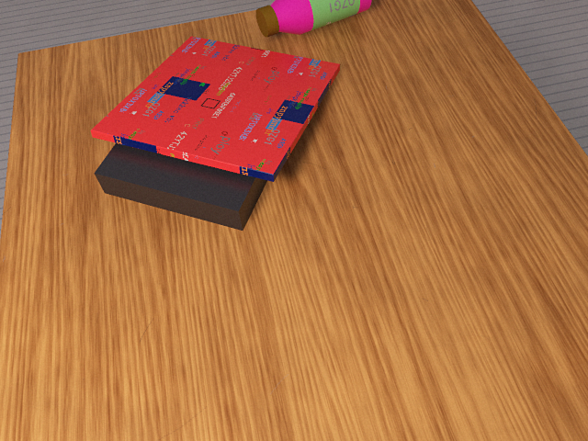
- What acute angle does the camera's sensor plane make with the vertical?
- around 54 deg
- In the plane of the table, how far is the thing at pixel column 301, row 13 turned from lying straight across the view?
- around 27 deg
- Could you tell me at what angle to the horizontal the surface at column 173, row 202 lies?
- around 90 deg
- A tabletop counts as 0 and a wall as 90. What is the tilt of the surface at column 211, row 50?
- around 10 deg
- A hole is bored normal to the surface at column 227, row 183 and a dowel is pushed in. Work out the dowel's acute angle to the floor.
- around 90 deg
